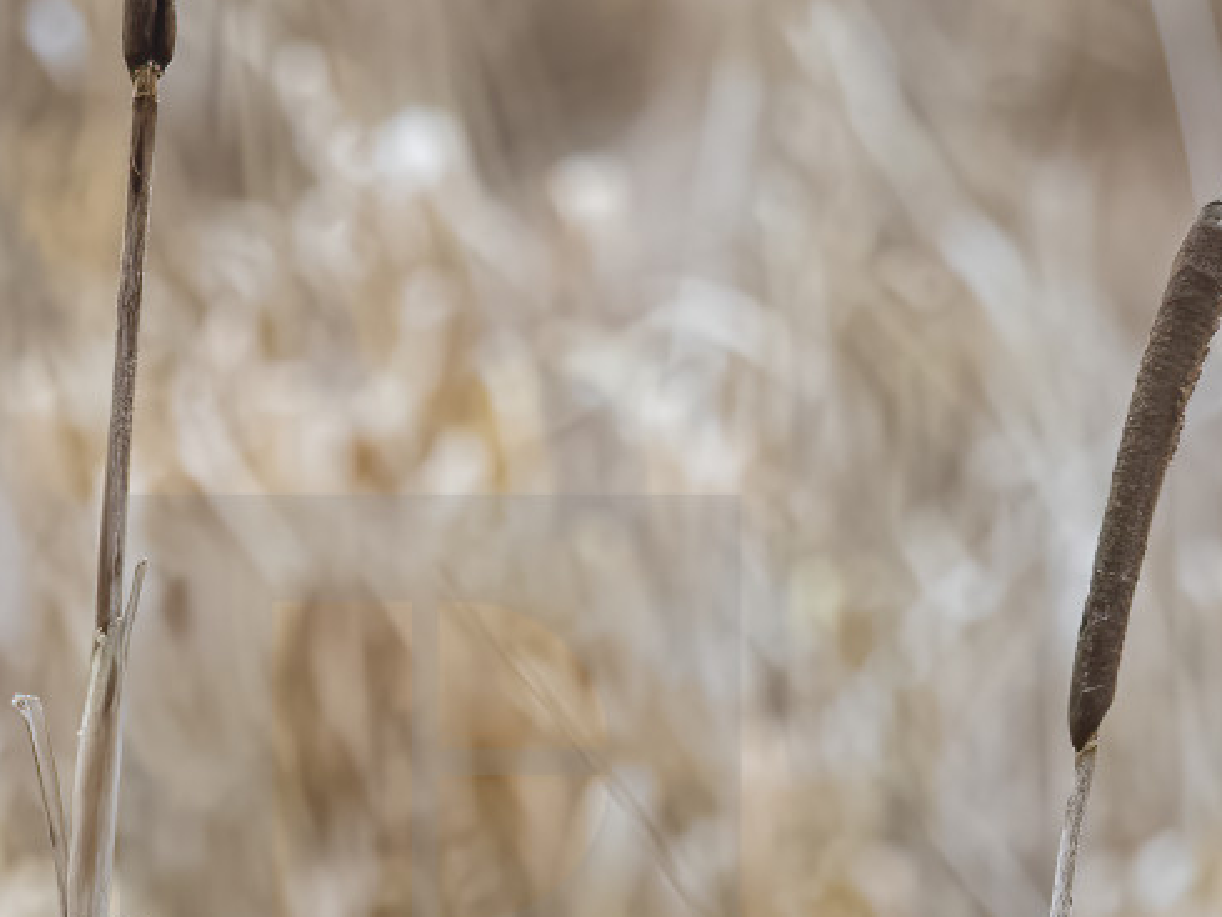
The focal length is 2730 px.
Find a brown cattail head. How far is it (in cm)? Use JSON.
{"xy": [1150, 456], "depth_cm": 91.0}
